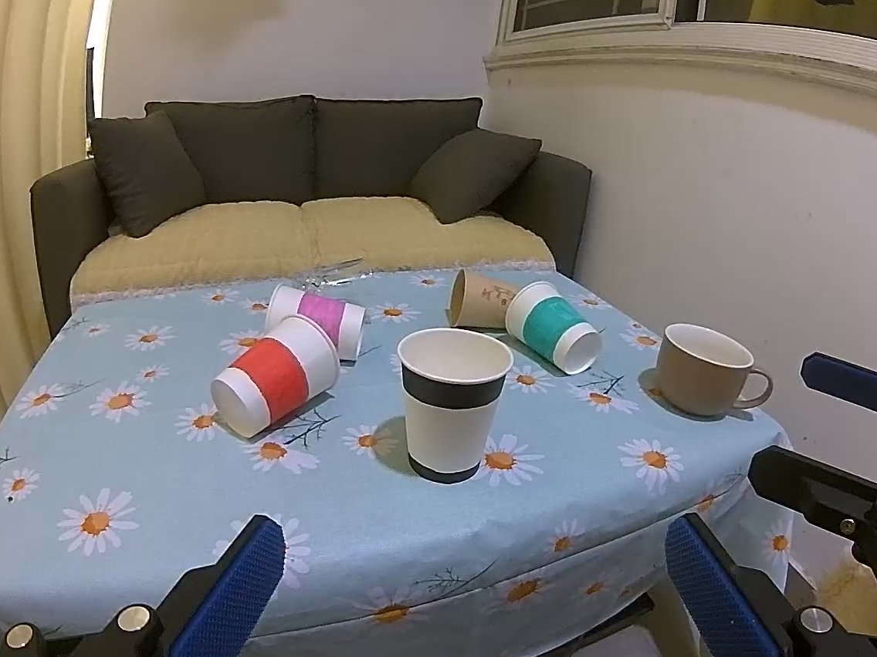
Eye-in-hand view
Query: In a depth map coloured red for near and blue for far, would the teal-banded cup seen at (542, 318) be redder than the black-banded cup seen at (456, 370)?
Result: no
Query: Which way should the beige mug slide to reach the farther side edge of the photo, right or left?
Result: left
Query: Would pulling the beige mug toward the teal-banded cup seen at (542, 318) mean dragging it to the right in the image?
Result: no
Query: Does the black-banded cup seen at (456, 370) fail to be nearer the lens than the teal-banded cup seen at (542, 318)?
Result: no
